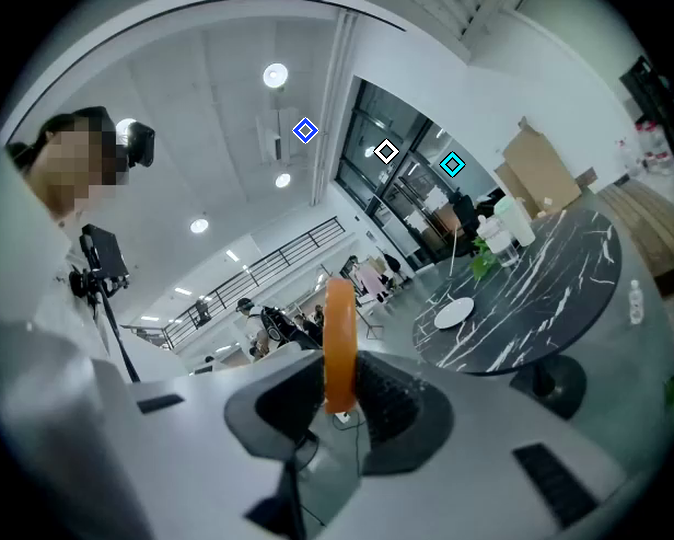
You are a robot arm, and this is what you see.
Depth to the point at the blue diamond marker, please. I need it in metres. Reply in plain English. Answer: It's about 3.95 m away.
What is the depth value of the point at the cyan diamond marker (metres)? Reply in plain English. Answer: Its depth is about 2.56 m.
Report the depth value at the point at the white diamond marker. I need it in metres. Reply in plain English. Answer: Roughly 3.60 m.
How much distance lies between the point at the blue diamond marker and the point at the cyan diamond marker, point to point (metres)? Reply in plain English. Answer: Roughly 4.00 m.
